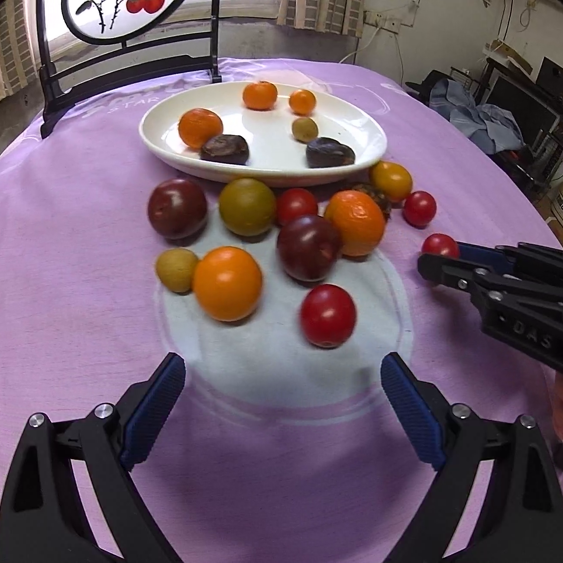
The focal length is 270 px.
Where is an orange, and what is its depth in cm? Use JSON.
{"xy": [227, 284], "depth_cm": 12.4}
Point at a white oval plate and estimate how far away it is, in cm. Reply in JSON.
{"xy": [355, 116], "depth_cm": 27.5}
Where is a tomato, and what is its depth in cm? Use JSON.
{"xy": [439, 245], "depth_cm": 15.3}
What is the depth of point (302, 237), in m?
0.14
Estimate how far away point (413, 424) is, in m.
0.07
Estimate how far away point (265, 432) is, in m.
0.11
